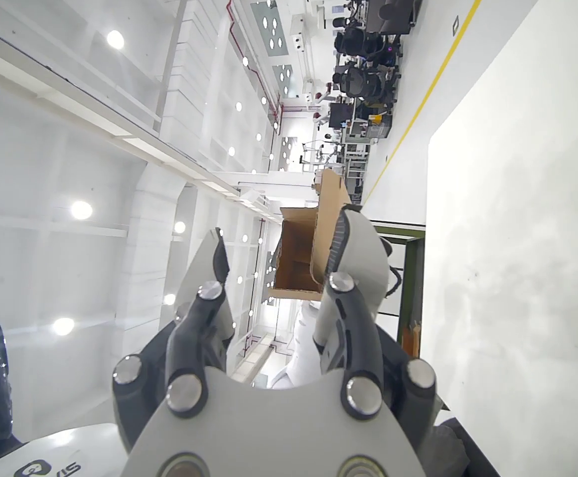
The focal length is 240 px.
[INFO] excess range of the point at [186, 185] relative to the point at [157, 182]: 0.7m
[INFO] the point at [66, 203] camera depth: 3.1m
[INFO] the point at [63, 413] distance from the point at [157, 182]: 3.8m
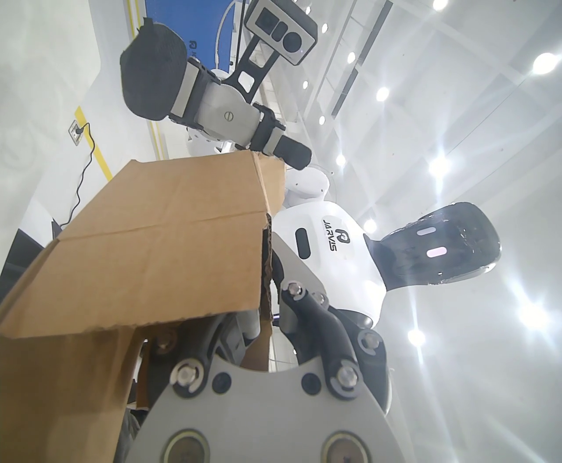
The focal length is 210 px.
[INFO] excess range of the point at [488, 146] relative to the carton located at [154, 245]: 2.7m
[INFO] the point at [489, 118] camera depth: 2.7m
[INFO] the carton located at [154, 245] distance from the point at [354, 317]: 0.4m
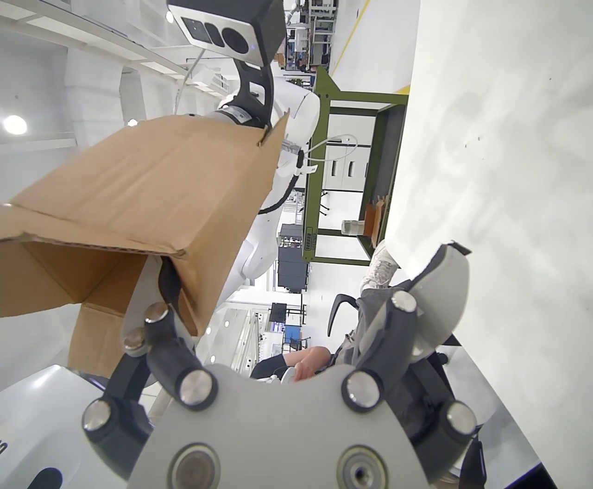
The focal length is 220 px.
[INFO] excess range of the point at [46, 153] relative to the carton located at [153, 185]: 2.8m
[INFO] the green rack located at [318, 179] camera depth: 0.8m
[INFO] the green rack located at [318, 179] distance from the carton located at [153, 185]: 0.7m
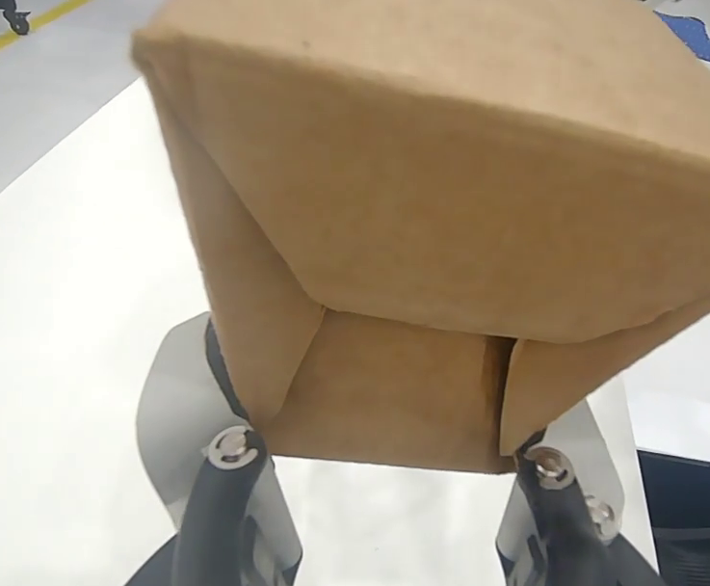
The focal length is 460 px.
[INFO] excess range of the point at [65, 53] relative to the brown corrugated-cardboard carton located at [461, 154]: 2.0m
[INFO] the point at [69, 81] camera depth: 1.9m
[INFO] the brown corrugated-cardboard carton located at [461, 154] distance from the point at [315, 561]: 0.3m
